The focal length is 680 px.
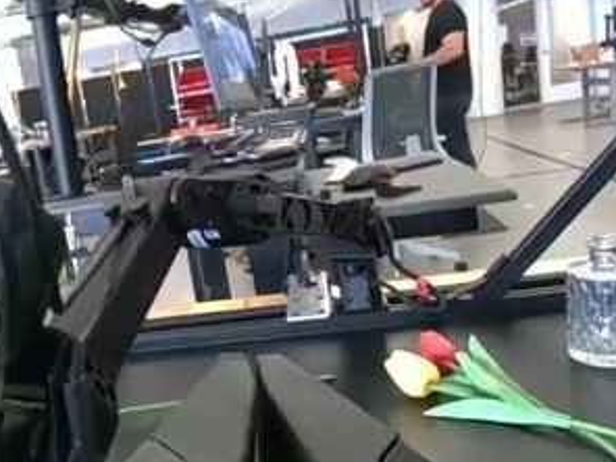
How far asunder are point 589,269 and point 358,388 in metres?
0.223

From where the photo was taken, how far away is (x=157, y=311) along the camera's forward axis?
34.84 inches

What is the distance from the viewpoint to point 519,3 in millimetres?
5116

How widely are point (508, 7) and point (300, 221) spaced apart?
16.248 ft

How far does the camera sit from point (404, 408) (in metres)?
0.583

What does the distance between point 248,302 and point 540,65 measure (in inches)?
189.14

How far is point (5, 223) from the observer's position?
294 mm

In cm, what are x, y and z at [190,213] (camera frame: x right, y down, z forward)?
(-8.2, -1.2, 45.8)

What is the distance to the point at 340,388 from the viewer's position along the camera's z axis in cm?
63.1

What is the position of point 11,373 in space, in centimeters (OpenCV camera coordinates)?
(-13.9, 6.7, 29.6)

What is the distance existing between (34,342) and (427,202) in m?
0.901

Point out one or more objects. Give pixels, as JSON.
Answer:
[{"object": "clear glass vase", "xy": [606, 300]}]

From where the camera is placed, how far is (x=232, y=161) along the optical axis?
116.9 centimetres

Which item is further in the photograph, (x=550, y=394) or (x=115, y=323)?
(x=550, y=394)

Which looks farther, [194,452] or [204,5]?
[204,5]

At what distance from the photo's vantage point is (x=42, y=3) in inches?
44.24

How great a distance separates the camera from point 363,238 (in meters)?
0.757

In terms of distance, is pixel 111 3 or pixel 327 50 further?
pixel 327 50
